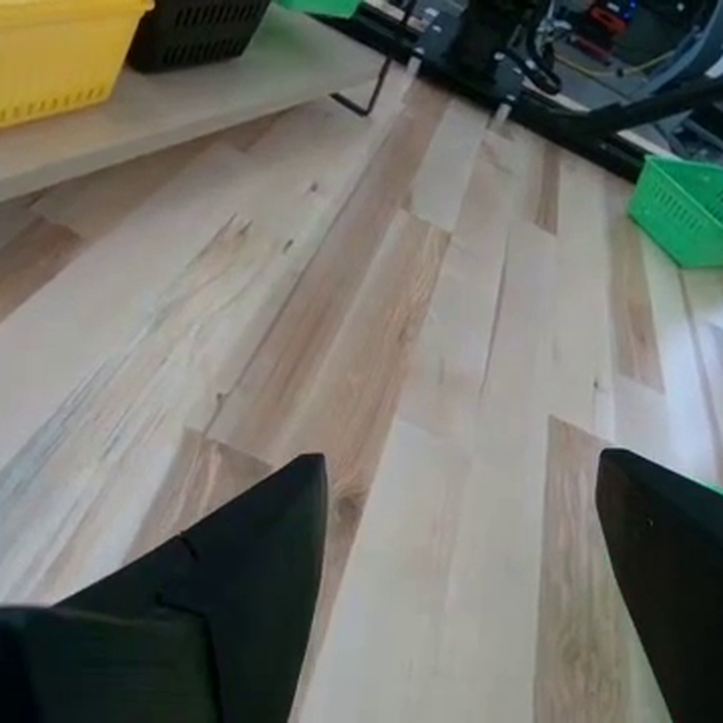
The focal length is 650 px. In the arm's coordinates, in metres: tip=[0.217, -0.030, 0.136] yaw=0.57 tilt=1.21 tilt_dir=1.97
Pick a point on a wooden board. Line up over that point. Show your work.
Wooden board: at (300, 63)
Spot straight below the gripper: below the picture
Gap right in the picture ~ -0.052 m
Gap up in the picture ~ 0.435 m
Picture right, in the arm's axes = (cos(yaw), sin(yaw)) = (cos(0.57), sin(0.57)) = (0.842, 0.540)
Picture up, in the arm's axes = (-sin(yaw), cos(yaw)) = (-0.540, 0.842)
Move = gap right * picture right + gap up * picture up = -0.052 * (0.842, 0.540) + 0.435 * (-0.540, 0.842) = (-0.279, 0.338) m
New position = tip + move = (0.217, -0.030) + (-0.279, 0.338) = (-0.062, 0.308) m
Distance to move = sqrt((-0.279)**2 + 0.338**2) = 0.438 m
Lined up before the move (within 0.02 m)? 0.438 >= 0.02, so no
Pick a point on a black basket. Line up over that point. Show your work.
Black basket: at (197, 31)
Spot straight below the gripper: below the picture
Gap right in the picture ~ -0.110 m
Gap up in the picture ~ 0.336 m
Picture right, in the arm's axes = (cos(yaw), sin(yaw)) = (cos(0.57), sin(0.57)) = (0.842, 0.540)
Picture up, in the arm's axes = (-sin(yaw), cos(yaw)) = (-0.540, 0.842)
Move = gap right * picture right + gap up * picture up = -0.110 * (0.842, 0.540) + 0.336 * (-0.540, 0.842) = (-0.274, 0.224) m
New position = tip + move = (0.217, -0.030) + (-0.274, 0.224) = (-0.057, 0.194) m
Distance to move = sqrt((-0.274)**2 + 0.224**2) = 0.354 m
Lined up before the move (within 0.02 m)? 0.354 >= 0.02, so no
